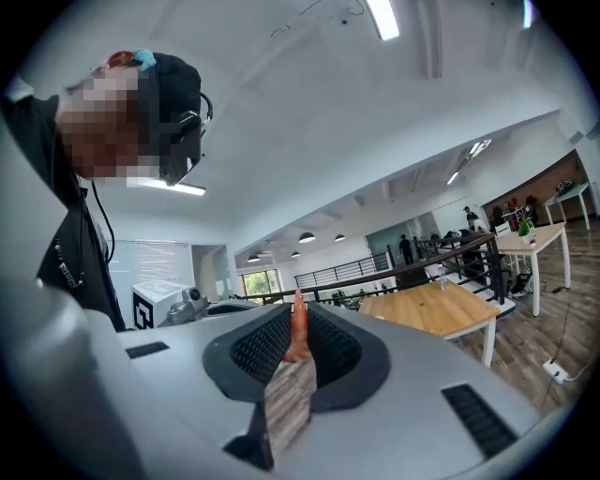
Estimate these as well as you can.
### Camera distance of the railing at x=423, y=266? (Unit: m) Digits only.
1.28

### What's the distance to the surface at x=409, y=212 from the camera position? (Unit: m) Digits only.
5.20

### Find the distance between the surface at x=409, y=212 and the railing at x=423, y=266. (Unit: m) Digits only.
5.34

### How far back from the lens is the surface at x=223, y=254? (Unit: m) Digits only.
3.22

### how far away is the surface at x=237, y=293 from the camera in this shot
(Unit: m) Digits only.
2.96

